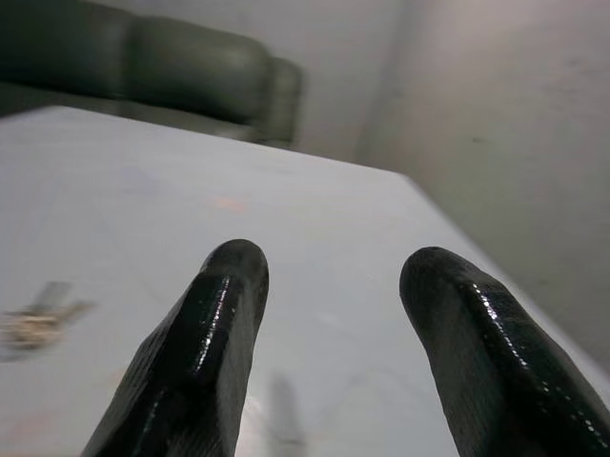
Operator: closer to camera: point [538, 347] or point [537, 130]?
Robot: point [538, 347]
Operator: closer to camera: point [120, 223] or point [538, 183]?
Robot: point [120, 223]
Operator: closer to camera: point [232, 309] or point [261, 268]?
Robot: point [232, 309]
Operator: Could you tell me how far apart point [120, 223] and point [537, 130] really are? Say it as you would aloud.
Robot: thirty-three inches
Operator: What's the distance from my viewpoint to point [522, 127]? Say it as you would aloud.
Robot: thirty-four inches
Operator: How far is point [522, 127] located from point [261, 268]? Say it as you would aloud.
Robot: thirty-seven inches
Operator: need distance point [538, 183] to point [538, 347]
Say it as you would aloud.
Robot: thirty-five inches
